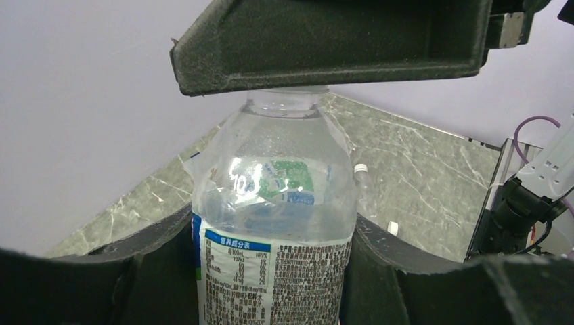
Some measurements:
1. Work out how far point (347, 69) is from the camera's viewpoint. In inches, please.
About 3.1 in
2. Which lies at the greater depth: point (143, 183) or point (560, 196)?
Point (143, 183)
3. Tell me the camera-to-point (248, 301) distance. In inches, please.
About 3.6 in
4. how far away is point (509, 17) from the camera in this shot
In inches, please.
About 3.0 in
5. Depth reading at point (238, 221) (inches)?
About 3.4 in
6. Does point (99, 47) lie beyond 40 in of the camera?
No
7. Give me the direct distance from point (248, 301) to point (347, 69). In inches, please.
About 3.0 in
